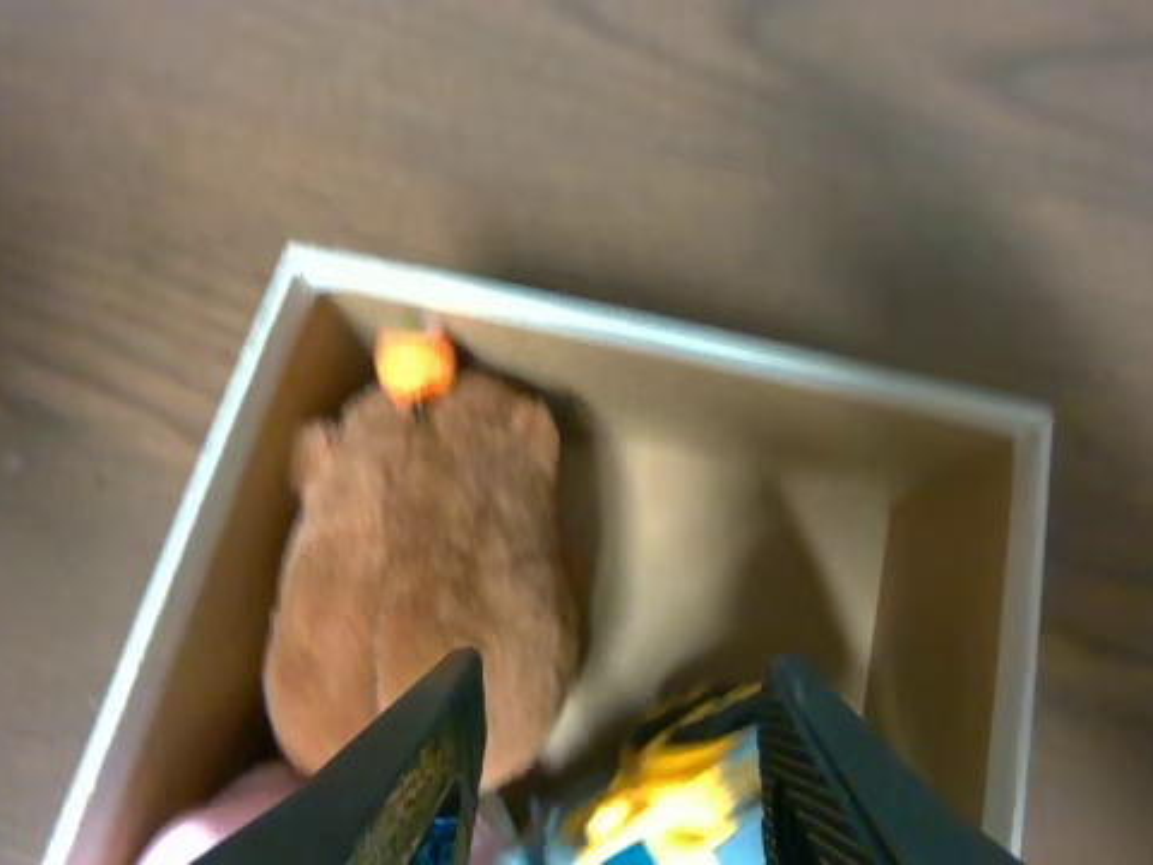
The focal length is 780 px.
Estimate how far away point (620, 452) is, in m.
0.280
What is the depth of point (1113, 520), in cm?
27.6
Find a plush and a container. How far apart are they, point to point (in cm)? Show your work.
Plush: pixel (421, 573), depth: about 17.3 cm
Container: pixel (805, 491), depth: about 27.6 cm
Gap in the image plane: about 11.0 cm
Depth gap = 27.6 - 17.3 = 10.3 cm
Distance = sqrt(gap in the image plane^2 + depth gap^2) = sqrt(11.0^2 + 10.3^2) = 15.1 cm
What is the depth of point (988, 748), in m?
0.167
